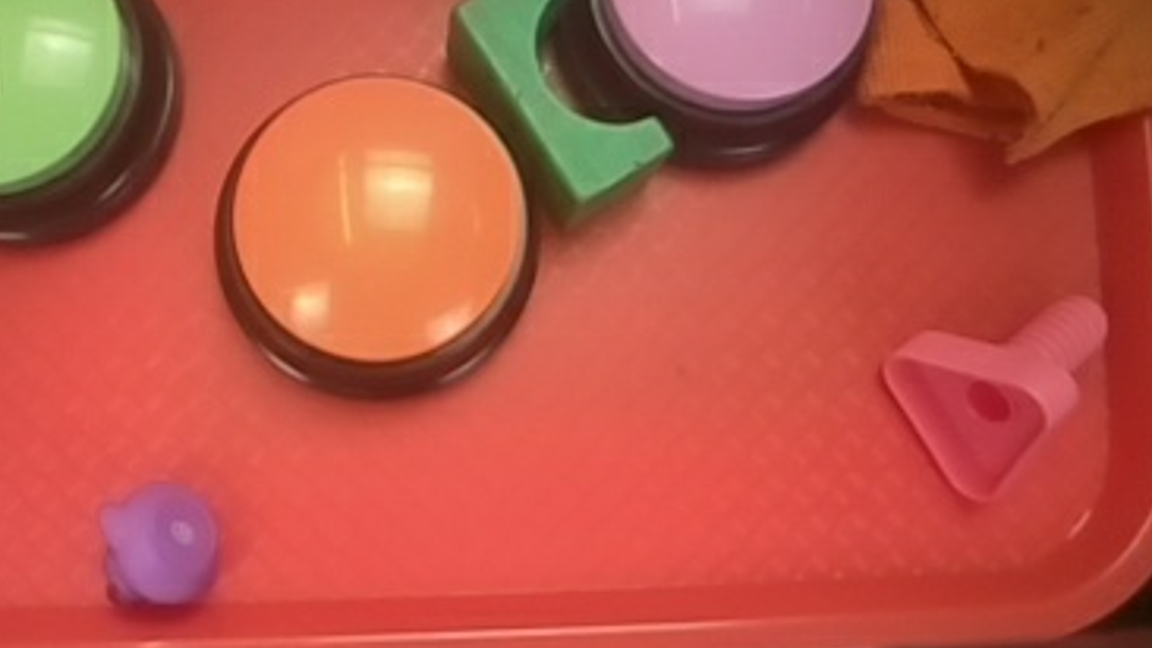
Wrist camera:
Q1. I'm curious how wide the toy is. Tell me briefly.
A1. It's about 2.9 cm across.

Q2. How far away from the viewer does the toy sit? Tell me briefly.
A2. That's 26.5 cm.

